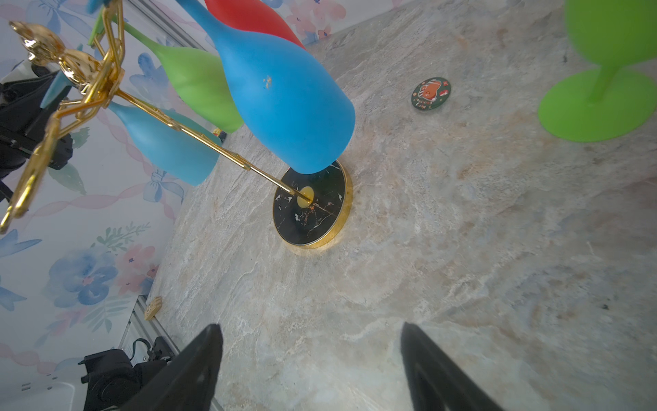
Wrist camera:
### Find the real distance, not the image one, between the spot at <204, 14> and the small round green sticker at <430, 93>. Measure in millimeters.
294

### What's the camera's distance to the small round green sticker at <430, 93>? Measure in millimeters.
319

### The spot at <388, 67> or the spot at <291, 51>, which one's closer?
spot at <291, 51>

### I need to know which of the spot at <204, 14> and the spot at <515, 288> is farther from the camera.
spot at <515, 288>

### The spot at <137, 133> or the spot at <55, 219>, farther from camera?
spot at <55, 219>

